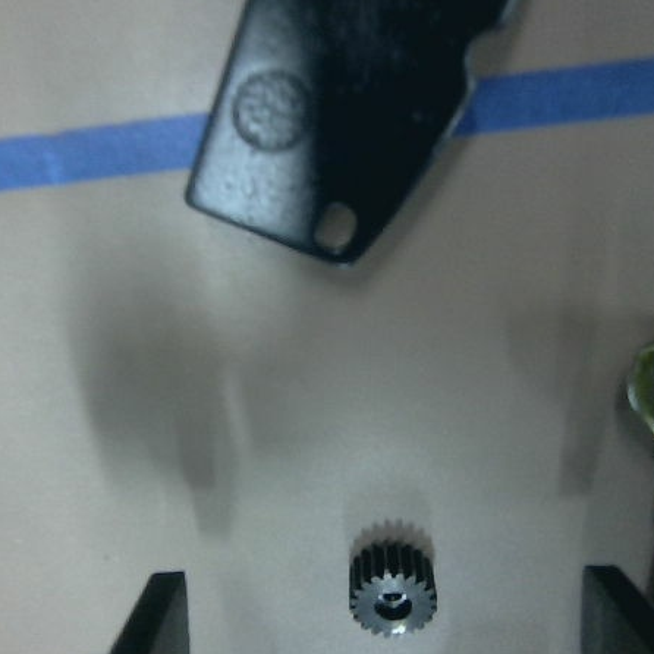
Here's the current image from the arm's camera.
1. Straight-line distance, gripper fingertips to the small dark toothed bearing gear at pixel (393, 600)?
Approximately 0.5 in.
